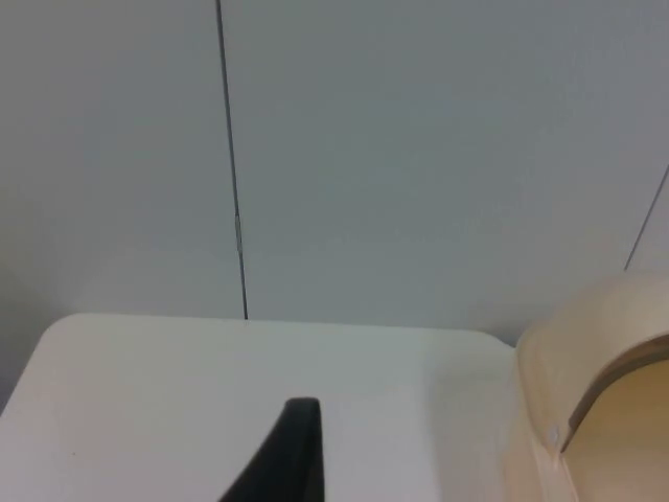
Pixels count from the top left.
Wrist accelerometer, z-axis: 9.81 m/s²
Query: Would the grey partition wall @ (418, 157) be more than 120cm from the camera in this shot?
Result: No
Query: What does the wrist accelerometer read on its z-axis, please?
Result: It reads 9.81 m/s².
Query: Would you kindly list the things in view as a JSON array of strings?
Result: ["grey panelled wall", "white flat surface", "curved cream object", "black gripper finger"]
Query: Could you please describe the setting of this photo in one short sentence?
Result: It shows a plain white surface in front of a grey panelled wall.
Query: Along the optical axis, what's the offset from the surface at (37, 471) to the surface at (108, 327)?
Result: 14.1cm
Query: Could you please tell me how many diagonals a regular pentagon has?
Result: A regular pentagon has five diagonals.
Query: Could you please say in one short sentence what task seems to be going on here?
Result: No clear task can be made out, as the gripper doesn't appear to be handling anything.
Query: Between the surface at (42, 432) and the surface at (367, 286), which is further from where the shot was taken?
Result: The surface at (367, 286)
